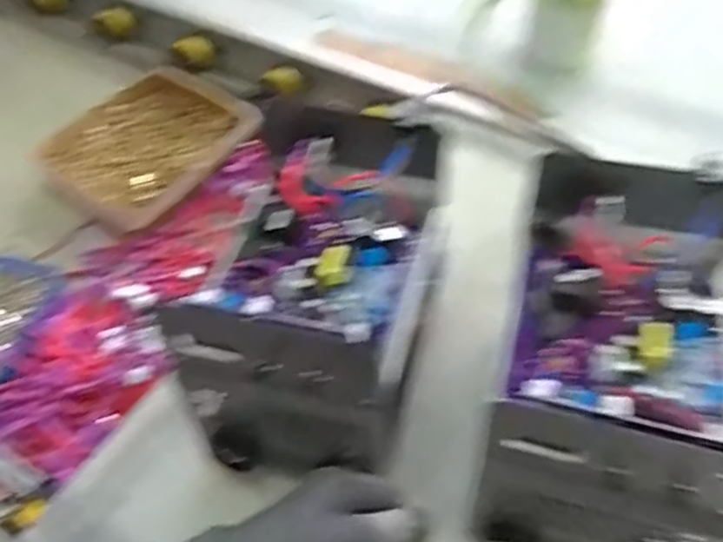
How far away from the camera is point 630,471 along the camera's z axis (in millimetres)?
384

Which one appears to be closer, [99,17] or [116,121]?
[116,121]

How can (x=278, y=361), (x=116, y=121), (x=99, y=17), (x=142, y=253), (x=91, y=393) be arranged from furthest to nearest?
(x=99, y=17) → (x=116, y=121) → (x=142, y=253) → (x=91, y=393) → (x=278, y=361)

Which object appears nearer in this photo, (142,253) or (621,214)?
(621,214)

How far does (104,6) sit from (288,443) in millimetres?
773

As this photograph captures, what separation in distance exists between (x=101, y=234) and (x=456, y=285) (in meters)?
0.435

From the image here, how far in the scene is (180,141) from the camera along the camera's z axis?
87.6 cm

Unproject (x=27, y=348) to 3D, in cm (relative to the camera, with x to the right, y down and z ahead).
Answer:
(-31.8, 7.4, 66.6)

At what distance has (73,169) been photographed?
85.6 centimetres

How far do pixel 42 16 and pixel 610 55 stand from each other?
0.816m

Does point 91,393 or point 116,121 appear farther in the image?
point 116,121

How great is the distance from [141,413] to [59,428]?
101 millimetres

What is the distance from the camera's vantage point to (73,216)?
33.14 inches

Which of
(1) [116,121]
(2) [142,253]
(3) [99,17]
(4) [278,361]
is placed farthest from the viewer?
(3) [99,17]

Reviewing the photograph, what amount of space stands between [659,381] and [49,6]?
101.3 cm

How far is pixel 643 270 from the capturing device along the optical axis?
44.9 cm

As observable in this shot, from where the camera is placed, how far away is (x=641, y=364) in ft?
1.369

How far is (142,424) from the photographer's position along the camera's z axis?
1.934ft

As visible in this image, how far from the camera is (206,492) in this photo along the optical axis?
21.79 inches

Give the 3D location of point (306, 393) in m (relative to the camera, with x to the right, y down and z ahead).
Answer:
(-0.036, 0.079, 0.450)

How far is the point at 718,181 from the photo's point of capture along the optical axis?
0.463 meters

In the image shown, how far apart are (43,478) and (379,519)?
344 mm

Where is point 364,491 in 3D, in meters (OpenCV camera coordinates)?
(0.002, 0.130, 0.412)
